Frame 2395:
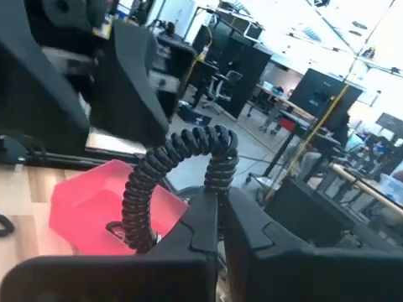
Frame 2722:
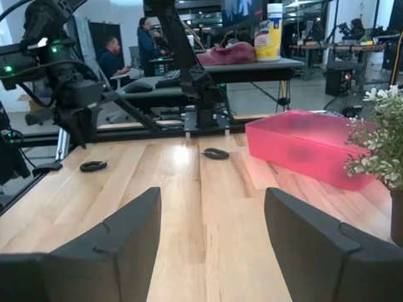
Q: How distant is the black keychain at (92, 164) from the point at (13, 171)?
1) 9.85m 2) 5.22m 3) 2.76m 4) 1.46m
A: 4
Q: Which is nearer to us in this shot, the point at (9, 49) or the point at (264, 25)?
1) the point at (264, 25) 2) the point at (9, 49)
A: 2
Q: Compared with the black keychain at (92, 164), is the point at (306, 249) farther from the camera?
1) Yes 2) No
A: 2
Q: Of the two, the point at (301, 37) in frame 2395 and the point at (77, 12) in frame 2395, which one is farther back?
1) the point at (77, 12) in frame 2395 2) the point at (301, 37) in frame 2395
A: 2
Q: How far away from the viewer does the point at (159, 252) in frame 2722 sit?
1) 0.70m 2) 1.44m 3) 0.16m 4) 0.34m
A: 4
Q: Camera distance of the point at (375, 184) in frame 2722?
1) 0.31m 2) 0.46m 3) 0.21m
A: 2
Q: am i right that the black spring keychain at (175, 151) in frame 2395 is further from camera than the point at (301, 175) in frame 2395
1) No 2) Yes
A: 1
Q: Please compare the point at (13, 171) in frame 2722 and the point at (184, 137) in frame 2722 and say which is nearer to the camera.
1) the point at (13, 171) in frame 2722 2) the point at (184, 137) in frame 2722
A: 2
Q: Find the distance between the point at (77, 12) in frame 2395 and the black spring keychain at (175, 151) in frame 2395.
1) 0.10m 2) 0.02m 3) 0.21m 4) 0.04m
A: 1
